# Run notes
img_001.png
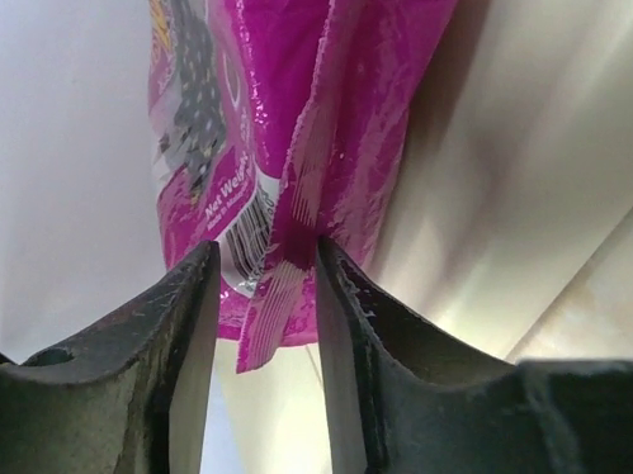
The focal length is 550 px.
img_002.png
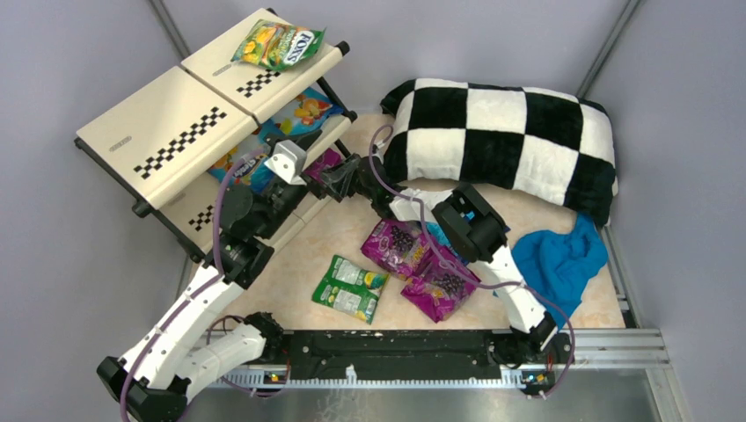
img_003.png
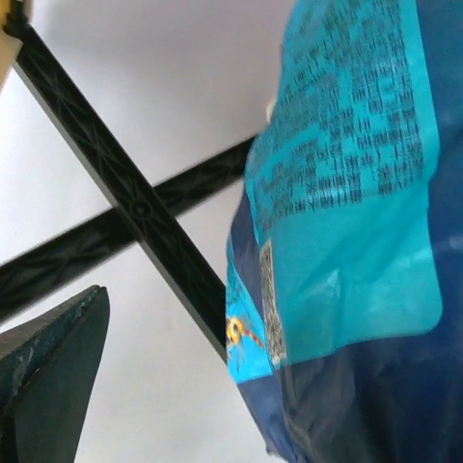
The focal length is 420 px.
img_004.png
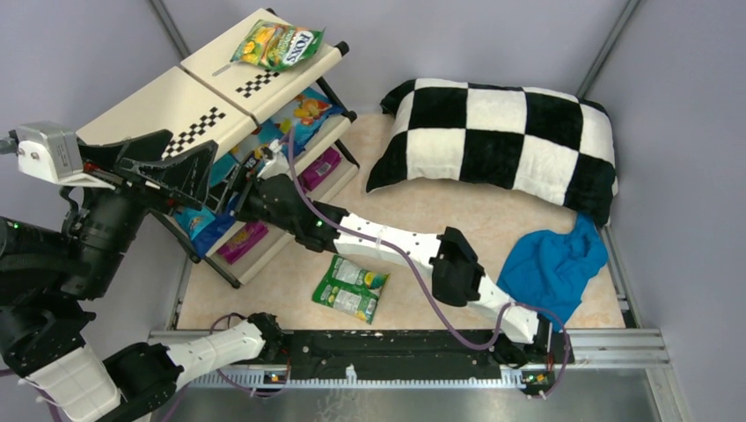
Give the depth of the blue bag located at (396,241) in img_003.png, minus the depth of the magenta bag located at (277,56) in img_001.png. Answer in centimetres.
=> -4
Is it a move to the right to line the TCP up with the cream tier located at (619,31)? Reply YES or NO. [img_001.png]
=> YES
